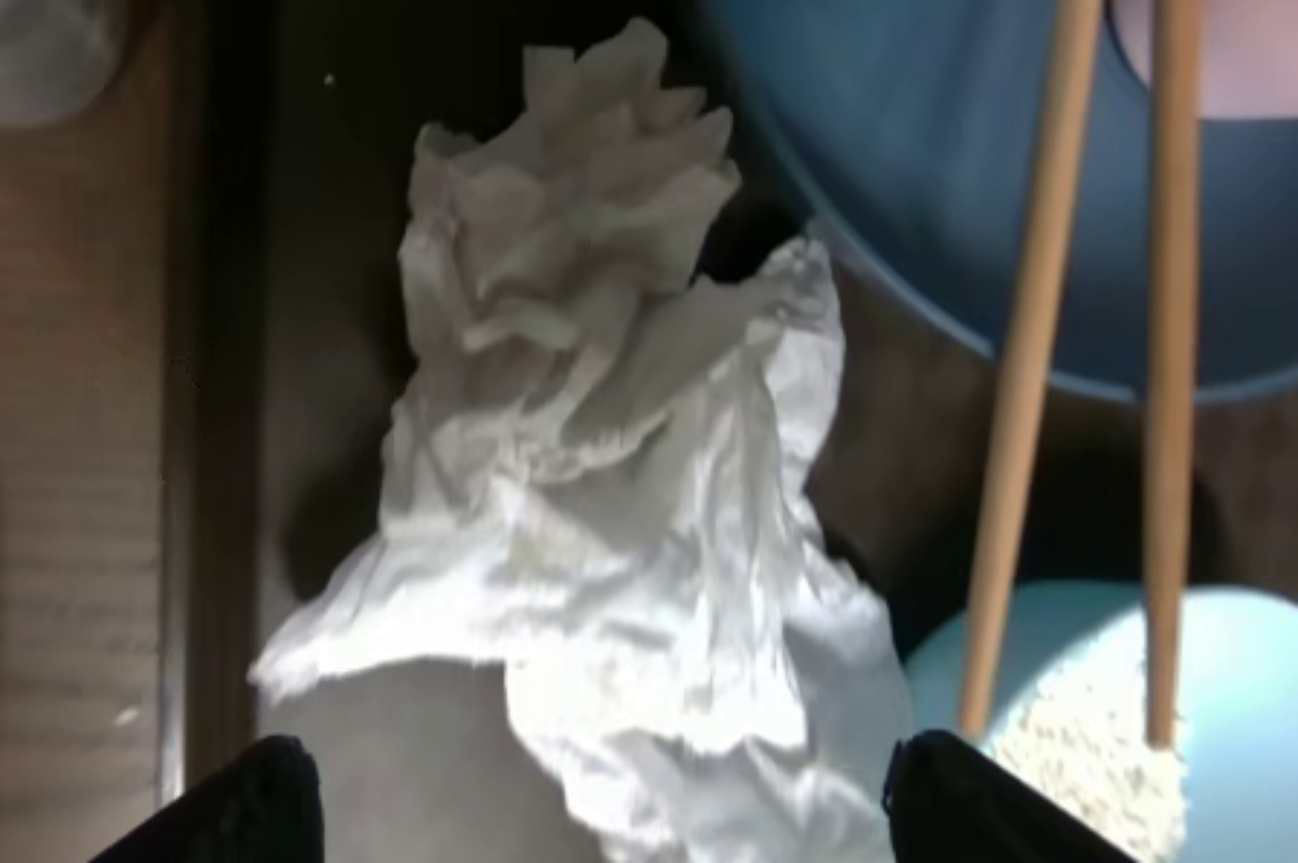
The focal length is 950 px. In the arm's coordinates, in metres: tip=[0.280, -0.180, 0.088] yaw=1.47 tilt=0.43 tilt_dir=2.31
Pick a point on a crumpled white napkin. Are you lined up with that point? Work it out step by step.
Crumpled white napkin: pixel (609, 508)
Going straight down, the gripper lands at: (482, 609)
Offset right in the image: about 0.022 m
Offset up in the image: about 0.015 m
Image right, in the arm's axes = (cos(yaw), sin(yaw)) = (cos(1.47), sin(1.47)) = (0.101, 0.995)
Image up, in the arm's axes = (-sin(yaw), cos(yaw)) = (-0.995, 0.101)
Move = offset right * image right + offset up * image up = 0.022 * (0.101, 0.995) + 0.015 * (-0.995, 0.101) = (-0.013, 0.023) m
New position = tip + move = (0.280, -0.180) + (-0.013, 0.023) = (0.267, -0.157) m
Length of the move = sqrt((-0.013)^2 + 0.023^2) = 0.026 m
Lined up (within 0.02 m)? 0.026 >= 0.02, so no
